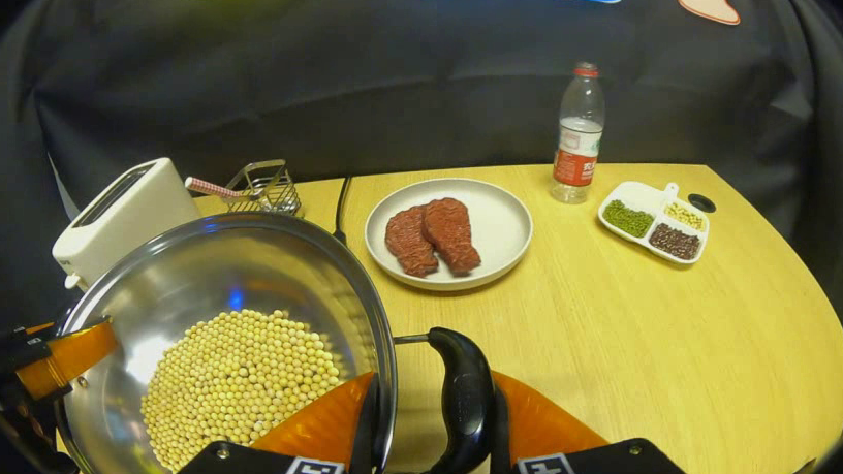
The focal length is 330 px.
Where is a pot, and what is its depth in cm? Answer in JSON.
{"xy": [243, 259], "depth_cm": 23.2}
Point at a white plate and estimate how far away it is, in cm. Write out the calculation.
Location: (500, 218)
Edges: (365, 234), (531, 234)
Apparent size = 531 - 365 = 166 px
Real size ~ 20.3 cm
Depth = focal length * real size / apparent size = 330 * 20.3 / 166 = 40.4 cm
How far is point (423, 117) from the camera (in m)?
0.510
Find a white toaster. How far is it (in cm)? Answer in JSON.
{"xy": [143, 204], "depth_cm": 30.7}
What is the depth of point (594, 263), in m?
0.358
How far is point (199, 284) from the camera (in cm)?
22.9
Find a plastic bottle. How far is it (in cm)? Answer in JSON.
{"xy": [583, 96], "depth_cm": 35.6}
